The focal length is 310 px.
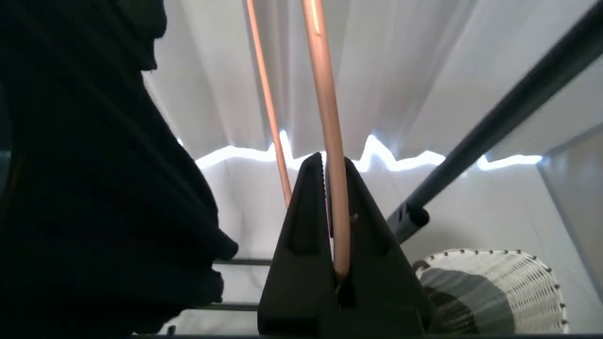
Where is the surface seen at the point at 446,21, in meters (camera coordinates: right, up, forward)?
(0.317, 0.320, 0.653)

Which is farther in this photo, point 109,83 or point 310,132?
point 310,132

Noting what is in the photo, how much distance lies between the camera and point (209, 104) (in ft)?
3.218

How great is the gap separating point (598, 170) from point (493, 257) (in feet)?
2.523

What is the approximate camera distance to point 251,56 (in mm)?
804

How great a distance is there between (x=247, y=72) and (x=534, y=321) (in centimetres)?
92.1

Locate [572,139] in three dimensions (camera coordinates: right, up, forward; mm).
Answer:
(1011, 107, 1109)

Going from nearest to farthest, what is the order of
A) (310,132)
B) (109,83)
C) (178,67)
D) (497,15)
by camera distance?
(109,83) → (497,15) → (178,67) → (310,132)

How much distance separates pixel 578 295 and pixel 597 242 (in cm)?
20.4

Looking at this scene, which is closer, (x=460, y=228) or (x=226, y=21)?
(x=226, y=21)

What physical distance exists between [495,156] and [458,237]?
0.376 meters

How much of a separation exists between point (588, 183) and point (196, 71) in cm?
142.3

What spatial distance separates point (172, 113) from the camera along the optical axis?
977 mm

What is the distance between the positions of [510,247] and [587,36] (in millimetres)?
1243

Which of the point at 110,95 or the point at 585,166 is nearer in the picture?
the point at 110,95

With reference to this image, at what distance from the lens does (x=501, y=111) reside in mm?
214

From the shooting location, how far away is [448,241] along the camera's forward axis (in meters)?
1.138

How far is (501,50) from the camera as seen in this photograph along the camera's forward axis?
712 millimetres

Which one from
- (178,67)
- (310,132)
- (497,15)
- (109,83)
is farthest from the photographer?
(310,132)

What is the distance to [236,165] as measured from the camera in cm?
120.2

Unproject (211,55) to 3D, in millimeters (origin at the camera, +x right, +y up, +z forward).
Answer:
(-234, 301, 801)

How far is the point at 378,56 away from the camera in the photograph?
0.752 m

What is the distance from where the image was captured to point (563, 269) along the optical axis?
1.114m
